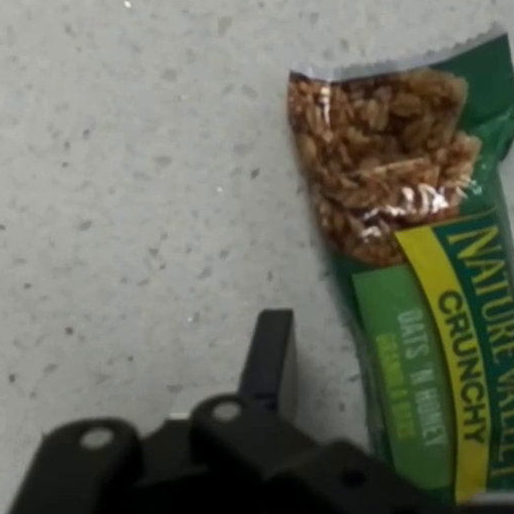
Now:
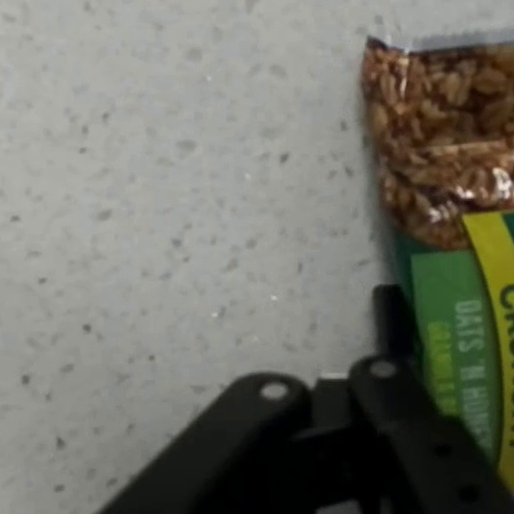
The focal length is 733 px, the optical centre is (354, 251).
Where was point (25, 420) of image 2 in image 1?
[12, 415]
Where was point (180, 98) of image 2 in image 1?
[156, 116]
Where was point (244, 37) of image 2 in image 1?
[217, 59]
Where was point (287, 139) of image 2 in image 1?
[257, 155]
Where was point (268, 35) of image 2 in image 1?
[239, 57]
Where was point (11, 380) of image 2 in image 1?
out of view
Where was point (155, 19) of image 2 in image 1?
[132, 42]
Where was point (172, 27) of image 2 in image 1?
[148, 49]
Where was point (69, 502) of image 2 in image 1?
hidden
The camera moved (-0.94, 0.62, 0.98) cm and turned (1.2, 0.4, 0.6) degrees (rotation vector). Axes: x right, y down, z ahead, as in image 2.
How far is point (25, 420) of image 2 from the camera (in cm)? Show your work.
In image 1: (12, 415)
Lens distortion: small
With the camera's turn undone = (12, 415) rotated by (-1.2, -0.4, -0.6) degrees = (6, 435)
Disparity in x = 6 - 25 = -19 px
Pixels from centre = 6 - 354 = -348 px
Depth = (focal length * move right - pixels from centre * move ahead) / disparity = (733 * (-0.94) - (-348) * 0.98) / (-19) = (-689.02 - (-341.04)) / (-19) = -347.98 / (-19) = 18.3 cm
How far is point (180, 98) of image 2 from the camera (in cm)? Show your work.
In image 1: (156, 116)
Lens distortion: small
With the camera's turn undone = (156, 116) rotated by (-1.2, -0.4, -0.6) degrees = (150, 134)
Disparity in y = 134 - 98 = 36 px
Pixels from centre = 134 - 251 = -117 px
Depth = (focal length * move down - pixels from centre * move ahead) / disparity = (733 * 0.62 - (-117) * 0.98) / 36 = (454.46 - (-114.66)) / 36 = 569.12 / 36 = 15.8 cm
